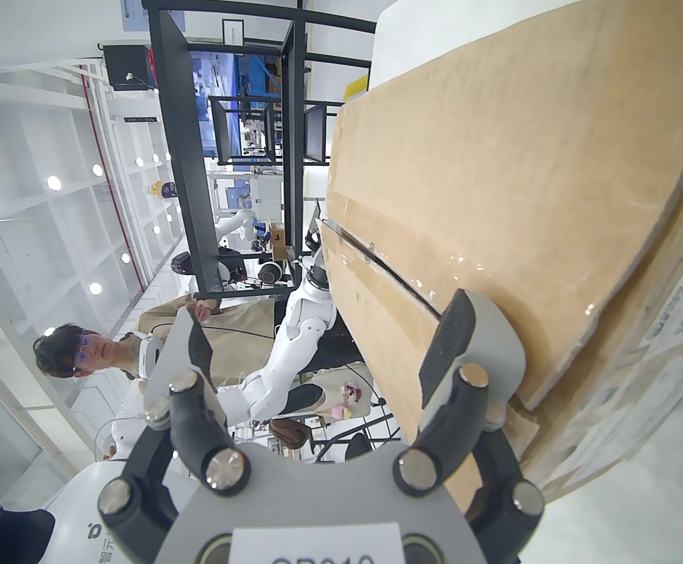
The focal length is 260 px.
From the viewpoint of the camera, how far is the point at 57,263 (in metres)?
3.872

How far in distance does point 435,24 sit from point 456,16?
5.0cm

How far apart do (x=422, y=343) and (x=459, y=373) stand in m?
0.082

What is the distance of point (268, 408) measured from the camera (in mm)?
583

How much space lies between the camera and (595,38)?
6.0cm

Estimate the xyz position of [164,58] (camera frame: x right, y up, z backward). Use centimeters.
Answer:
(-42.8, 54.1, -57.5)

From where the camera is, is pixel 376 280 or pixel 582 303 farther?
pixel 376 280

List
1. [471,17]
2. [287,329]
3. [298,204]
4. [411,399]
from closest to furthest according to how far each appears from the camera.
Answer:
[411,399] < [471,17] < [287,329] < [298,204]

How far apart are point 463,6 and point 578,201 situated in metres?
0.404

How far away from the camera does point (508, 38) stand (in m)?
0.091

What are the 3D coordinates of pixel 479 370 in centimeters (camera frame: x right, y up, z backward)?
(3.9, -2.5, -7.1)

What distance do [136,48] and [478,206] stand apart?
4.399 m

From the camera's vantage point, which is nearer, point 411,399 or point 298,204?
point 411,399

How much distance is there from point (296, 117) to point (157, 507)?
808 mm

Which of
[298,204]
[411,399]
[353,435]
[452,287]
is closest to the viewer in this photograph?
[452,287]

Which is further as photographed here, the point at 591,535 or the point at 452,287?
the point at 591,535

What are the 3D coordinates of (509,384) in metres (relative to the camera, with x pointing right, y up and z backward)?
(0.050, -0.031, -0.075)

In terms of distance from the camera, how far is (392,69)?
47.4 cm

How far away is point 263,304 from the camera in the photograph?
3.256 feet

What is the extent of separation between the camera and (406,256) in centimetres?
16.1

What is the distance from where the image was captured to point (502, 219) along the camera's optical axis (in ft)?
0.326

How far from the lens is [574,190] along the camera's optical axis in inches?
2.79

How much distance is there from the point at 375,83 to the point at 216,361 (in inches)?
37.75
